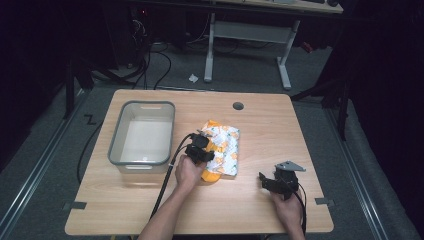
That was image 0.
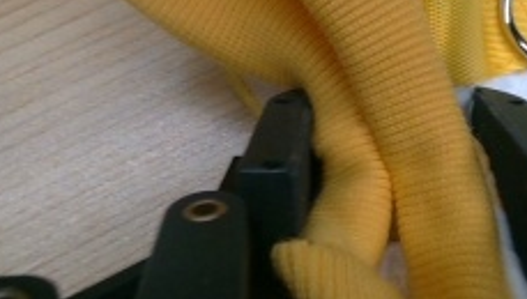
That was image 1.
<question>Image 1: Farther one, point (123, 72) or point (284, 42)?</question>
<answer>point (123, 72)</answer>
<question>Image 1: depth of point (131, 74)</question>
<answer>12.0cm</answer>
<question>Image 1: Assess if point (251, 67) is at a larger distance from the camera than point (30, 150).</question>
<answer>no</answer>
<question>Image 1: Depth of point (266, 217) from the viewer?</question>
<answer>7.3cm</answer>
